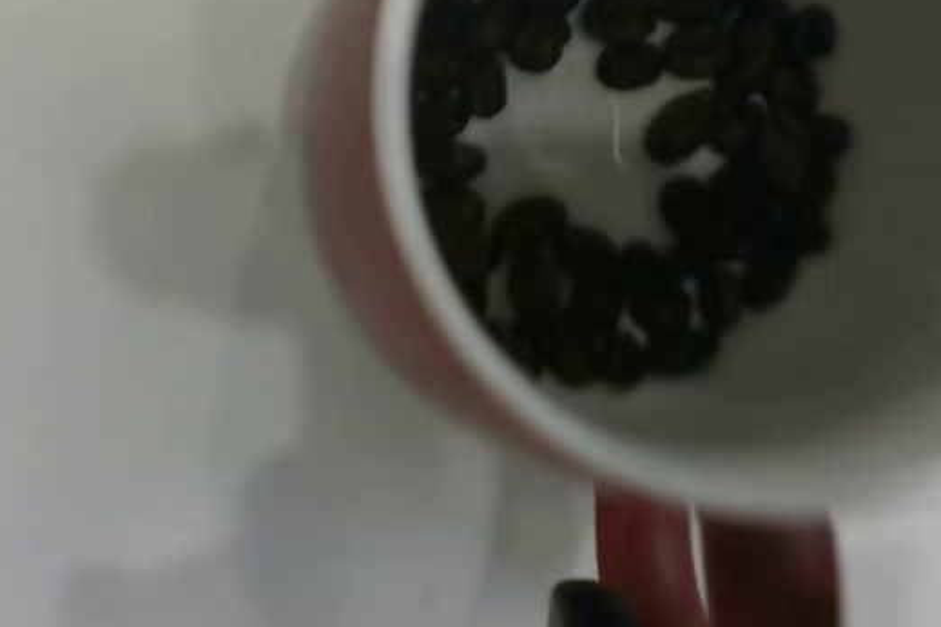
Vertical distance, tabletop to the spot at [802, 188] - 2 cm.
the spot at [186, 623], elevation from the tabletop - 0 cm.
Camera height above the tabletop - 21 cm.
